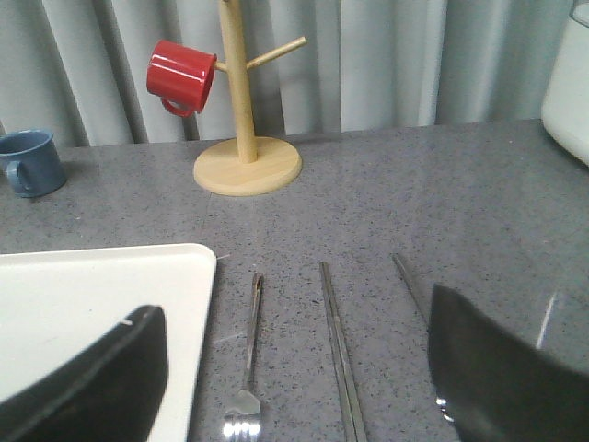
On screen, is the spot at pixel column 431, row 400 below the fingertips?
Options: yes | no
yes

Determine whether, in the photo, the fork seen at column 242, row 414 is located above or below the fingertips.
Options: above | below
below

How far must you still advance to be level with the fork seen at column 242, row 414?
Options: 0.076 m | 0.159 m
0.159 m

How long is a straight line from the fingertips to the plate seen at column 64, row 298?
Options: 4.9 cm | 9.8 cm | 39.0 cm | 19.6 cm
39.0 cm

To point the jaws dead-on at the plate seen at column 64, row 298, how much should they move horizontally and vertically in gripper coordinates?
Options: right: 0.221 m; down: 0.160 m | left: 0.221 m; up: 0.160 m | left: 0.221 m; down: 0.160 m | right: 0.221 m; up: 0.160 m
left: 0.221 m; down: 0.160 m

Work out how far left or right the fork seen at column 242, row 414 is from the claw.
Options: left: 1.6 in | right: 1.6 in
left: 1.6 in

